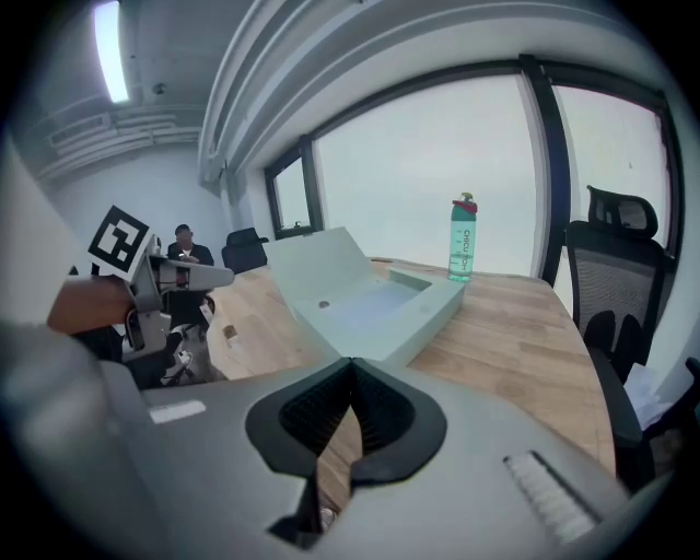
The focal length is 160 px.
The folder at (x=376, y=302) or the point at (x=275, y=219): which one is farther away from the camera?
point at (x=275, y=219)

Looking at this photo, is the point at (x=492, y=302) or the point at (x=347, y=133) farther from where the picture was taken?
point at (x=347, y=133)

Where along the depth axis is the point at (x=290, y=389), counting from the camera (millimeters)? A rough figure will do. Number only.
64

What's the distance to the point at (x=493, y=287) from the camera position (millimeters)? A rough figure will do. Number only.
416

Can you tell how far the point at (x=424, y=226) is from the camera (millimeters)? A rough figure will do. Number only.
935

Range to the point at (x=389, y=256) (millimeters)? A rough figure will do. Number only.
1179

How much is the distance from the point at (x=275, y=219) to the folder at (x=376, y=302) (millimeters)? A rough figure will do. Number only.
2139

